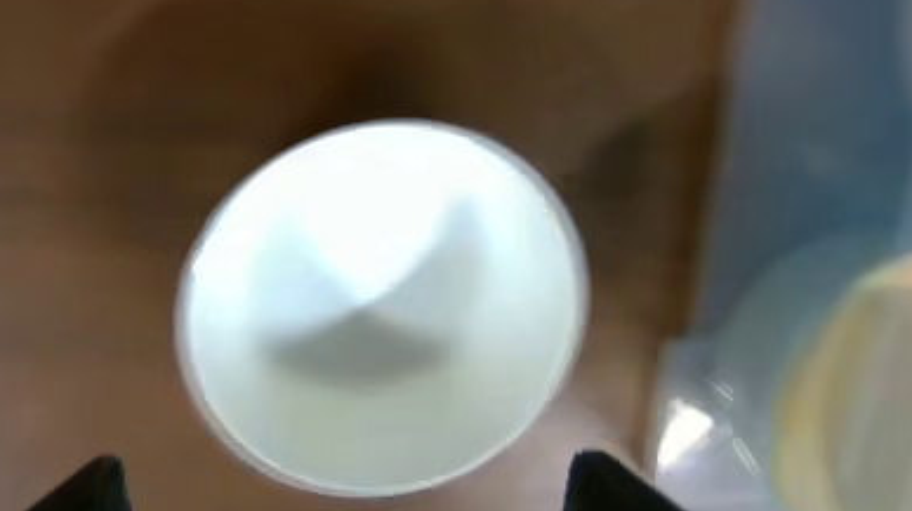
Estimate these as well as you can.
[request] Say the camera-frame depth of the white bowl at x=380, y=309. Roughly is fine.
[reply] 0.27 meters
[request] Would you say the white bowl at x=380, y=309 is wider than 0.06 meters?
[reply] yes
